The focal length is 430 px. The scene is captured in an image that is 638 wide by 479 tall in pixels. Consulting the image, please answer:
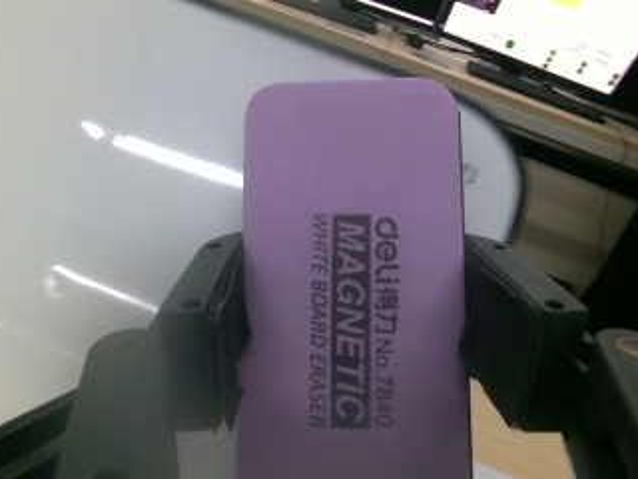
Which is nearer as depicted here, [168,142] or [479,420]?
[168,142]

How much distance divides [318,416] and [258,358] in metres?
0.017

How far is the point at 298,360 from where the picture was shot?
0.088 m

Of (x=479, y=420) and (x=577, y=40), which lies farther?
(x=577, y=40)

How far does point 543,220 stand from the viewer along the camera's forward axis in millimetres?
1450

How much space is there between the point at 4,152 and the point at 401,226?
0.123 m

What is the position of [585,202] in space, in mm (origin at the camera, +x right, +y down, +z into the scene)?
(840, -117, 1374)

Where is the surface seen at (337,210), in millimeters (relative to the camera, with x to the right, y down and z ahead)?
(4, -6, 86)

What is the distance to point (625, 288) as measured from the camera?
3.828 ft

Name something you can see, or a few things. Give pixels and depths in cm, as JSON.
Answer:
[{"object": "monitor", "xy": [547, 34], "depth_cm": 142.0}, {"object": "whiteboard", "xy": [38, 200], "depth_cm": 12.9}, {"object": "eraser", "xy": [353, 270], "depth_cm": 8.6}]

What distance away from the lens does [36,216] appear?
0.128 metres

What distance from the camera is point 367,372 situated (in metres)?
0.087

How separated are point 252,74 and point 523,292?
0.099 metres

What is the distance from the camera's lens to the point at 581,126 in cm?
125.8

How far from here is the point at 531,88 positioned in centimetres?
142.5

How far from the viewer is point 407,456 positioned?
0.087m

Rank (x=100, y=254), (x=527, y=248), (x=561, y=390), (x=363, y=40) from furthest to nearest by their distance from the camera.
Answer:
(x=527, y=248), (x=363, y=40), (x=100, y=254), (x=561, y=390)

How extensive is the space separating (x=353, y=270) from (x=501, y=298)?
0.027 meters
